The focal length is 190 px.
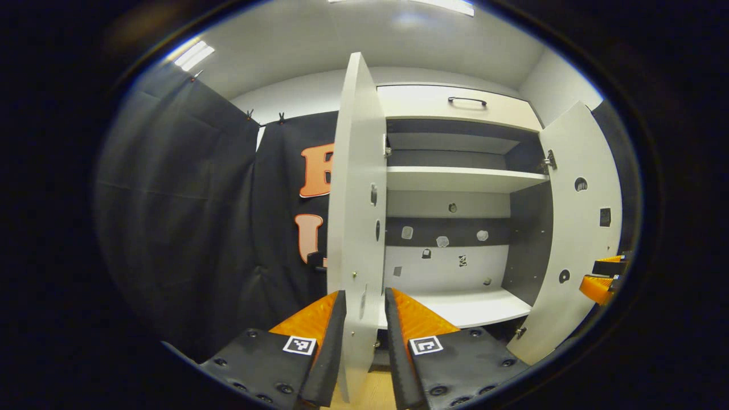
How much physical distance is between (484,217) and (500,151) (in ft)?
0.857

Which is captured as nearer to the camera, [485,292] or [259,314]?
[485,292]

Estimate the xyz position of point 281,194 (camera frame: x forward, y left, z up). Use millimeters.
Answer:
(742, 363, 63)

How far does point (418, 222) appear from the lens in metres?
0.570

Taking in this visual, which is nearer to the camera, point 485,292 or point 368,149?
point 368,149

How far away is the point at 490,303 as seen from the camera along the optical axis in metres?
0.396

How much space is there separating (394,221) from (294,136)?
2.088 feet

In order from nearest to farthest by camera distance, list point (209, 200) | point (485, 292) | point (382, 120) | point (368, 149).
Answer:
1. point (368, 149)
2. point (382, 120)
3. point (485, 292)
4. point (209, 200)

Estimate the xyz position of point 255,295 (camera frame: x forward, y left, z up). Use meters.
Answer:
(0.705, 0.557, -0.516)

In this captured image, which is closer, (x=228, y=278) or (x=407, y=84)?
(x=407, y=84)

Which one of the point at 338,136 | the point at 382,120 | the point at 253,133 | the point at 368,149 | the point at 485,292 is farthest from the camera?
the point at 253,133

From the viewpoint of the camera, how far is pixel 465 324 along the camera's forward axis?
0.325 meters

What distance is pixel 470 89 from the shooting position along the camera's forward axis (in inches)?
13.43

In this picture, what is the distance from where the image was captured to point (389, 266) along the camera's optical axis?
0.614m

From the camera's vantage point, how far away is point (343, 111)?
160mm

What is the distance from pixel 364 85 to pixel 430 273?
64.8 cm

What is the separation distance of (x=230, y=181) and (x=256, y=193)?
6.99 inches

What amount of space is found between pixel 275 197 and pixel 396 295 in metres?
0.755

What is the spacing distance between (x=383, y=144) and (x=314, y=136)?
0.538m

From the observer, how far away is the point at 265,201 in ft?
2.431

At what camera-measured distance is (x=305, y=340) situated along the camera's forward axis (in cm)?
6.2

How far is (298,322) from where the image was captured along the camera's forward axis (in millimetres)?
84

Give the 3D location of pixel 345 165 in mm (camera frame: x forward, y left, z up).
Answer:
(153, 16, 40)
